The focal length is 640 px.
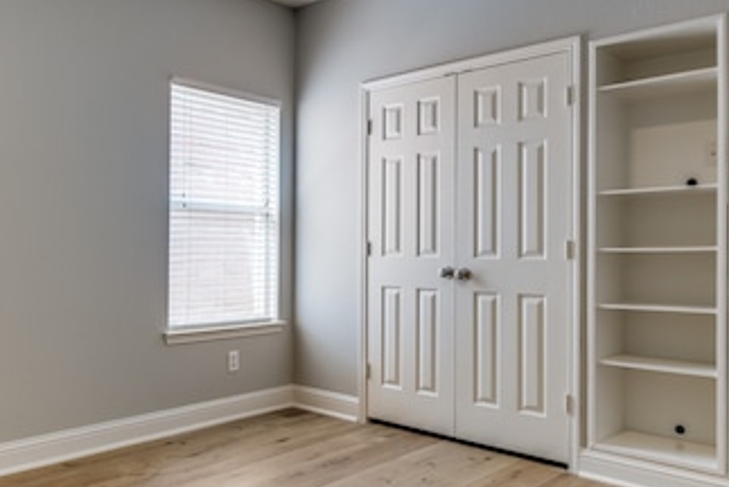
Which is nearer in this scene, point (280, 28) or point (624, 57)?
point (624, 57)

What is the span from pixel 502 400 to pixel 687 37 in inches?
79.7

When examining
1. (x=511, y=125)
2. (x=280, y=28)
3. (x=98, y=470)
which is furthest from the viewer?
(x=280, y=28)

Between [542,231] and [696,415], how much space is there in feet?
3.78

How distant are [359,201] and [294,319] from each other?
3.30ft

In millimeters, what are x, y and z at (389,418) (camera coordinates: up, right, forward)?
(-1120, 132, 4127)

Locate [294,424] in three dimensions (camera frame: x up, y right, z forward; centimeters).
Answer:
(-117, -47, 408)

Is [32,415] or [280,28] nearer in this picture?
[32,415]

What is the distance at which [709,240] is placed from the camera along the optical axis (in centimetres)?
334

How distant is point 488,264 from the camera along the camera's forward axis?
12.3 feet

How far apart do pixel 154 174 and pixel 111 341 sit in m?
1.01

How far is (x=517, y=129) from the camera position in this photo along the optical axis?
364 centimetres

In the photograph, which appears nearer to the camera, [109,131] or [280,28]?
[109,131]

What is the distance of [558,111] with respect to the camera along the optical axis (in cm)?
351

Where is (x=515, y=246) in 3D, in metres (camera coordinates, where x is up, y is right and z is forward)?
(-0.02, 0.80, 3.65)

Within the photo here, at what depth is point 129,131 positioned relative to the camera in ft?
11.6

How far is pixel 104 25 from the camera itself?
3.44 meters

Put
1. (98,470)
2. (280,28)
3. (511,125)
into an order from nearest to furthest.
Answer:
(98,470) → (511,125) → (280,28)

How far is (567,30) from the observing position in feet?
11.6

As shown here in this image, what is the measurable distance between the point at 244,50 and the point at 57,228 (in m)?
1.80

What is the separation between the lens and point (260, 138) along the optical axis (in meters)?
4.41

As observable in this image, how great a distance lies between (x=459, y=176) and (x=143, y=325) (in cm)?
205

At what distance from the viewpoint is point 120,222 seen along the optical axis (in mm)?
3493
